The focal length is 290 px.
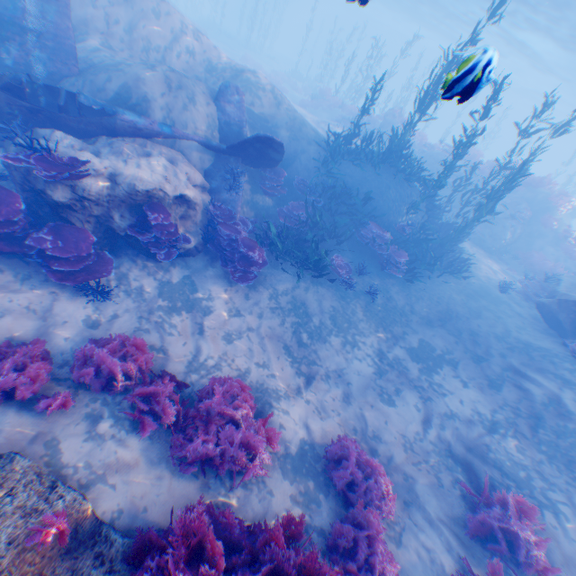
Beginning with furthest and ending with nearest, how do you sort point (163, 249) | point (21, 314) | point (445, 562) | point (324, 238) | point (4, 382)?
point (324, 238) > point (163, 249) > point (21, 314) > point (445, 562) > point (4, 382)

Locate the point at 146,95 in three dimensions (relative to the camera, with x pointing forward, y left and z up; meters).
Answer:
(8.59, 4.23, 5.73)

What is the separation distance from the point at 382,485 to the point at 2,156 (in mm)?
10131

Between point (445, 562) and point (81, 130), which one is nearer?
point (445, 562)

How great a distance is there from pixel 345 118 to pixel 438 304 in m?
17.1

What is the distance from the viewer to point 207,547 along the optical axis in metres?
3.52

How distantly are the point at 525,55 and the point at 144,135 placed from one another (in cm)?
4371

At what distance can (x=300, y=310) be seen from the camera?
9164 mm

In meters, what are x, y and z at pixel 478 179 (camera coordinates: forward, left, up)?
(19.36, -12.80, 7.29)

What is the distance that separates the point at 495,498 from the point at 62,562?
720 centimetres

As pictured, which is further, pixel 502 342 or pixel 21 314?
pixel 502 342

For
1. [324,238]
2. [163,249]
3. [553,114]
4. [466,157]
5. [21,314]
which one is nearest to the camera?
[21,314]

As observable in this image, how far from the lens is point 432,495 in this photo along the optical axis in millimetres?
6031

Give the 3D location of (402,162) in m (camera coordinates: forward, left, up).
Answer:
(12.03, -4.79, 5.24)

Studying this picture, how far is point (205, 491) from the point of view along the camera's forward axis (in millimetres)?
4609

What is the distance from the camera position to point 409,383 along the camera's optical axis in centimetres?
820

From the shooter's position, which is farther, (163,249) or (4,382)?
(163,249)

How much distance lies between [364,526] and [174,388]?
4.27 meters

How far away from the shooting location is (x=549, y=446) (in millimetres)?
7027

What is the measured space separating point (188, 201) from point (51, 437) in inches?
240

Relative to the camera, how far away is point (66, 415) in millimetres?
4645

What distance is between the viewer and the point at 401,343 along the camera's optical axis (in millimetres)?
9125

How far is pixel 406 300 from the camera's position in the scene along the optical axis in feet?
34.5
